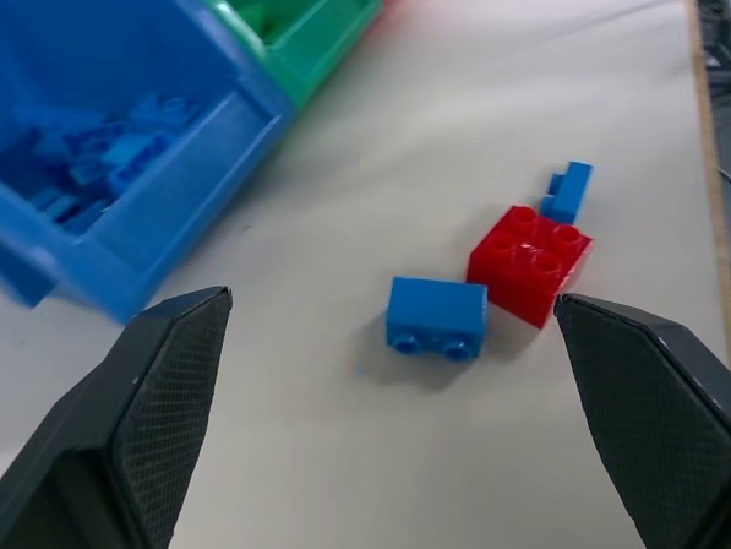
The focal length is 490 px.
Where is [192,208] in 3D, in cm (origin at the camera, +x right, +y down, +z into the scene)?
(-6.6, -2.5, 18.4)

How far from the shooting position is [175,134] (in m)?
0.227

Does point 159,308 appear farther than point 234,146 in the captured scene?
No

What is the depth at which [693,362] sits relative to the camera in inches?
2.71

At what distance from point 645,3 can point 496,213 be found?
23.7cm

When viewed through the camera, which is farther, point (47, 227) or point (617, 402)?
point (47, 227)

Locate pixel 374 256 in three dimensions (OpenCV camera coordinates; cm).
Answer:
(0.3, -0.7, 19.8)

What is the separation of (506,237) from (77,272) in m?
0.145

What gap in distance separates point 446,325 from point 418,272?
3.7 centimetres

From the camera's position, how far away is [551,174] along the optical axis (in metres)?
0.221

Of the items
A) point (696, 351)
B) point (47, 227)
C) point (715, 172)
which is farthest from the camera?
point (715, 172)

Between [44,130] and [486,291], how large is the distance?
24.3cm

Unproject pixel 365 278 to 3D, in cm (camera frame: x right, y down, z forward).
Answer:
(0.0, 0.2, 19.1)

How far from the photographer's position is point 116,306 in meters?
0.159

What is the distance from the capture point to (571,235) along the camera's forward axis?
0.569 ft

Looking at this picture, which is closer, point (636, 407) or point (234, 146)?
point (636, 407)

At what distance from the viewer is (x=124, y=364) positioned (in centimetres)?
6.7

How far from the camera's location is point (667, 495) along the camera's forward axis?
6.8cm

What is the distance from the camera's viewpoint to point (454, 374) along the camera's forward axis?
16.0 cm

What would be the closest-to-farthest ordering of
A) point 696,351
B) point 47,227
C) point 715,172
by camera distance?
1. point 696,351
2. point 47,227
3. point 715,172

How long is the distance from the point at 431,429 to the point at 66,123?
0.818 feet

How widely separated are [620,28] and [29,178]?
1.171ft

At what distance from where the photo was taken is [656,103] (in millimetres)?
251
